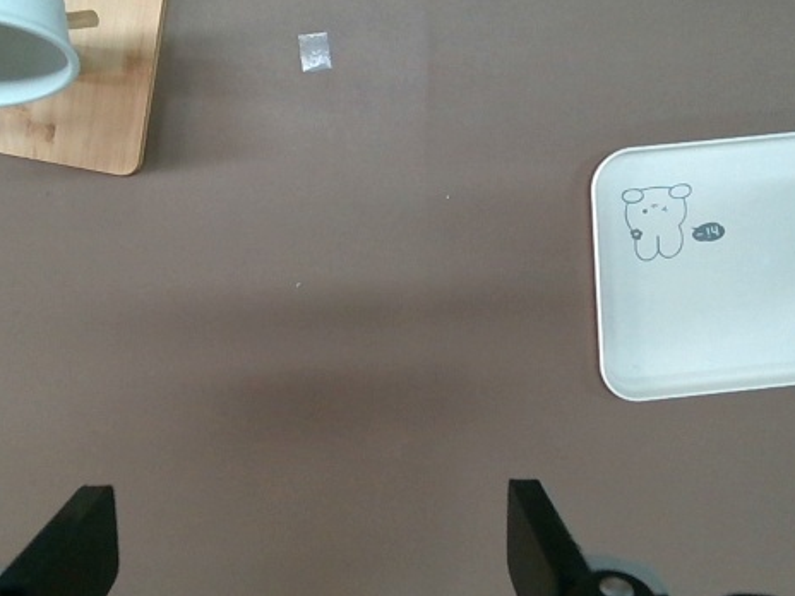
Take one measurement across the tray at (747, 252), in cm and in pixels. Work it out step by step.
Physical span: about 21.6 cm
Edge pixels: (740, 139), (764, 386)
Apparent span = sqrt((764 - 740)^2 + (386 - 139)^2) = 248 px
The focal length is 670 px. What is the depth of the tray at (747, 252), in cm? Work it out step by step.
Distance from the camera = focal length * physical span / apparent span = 670 * 21.6 / 248 = 58.4 cm
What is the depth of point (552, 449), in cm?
58.1
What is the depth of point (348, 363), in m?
0.569
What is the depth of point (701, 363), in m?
0.572
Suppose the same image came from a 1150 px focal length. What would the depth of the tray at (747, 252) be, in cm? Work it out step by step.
Distance from the camera = focal length * physical span / apparent span = 1150 * 21.6 / 248 = 100.2 cm
